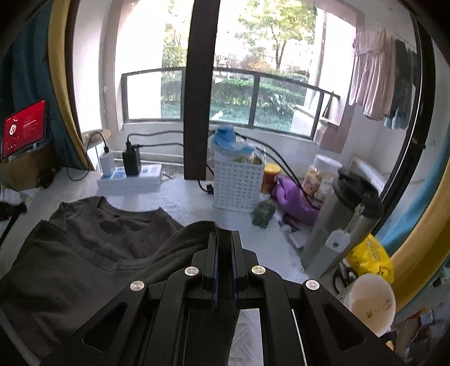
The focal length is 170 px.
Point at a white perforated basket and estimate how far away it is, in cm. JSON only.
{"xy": [238, 182], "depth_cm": 32.5}
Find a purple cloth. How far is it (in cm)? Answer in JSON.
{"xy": [289, 196], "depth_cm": 31.2}
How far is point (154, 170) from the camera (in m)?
0.43
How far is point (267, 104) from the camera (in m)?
1.69
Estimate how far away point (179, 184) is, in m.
0.43
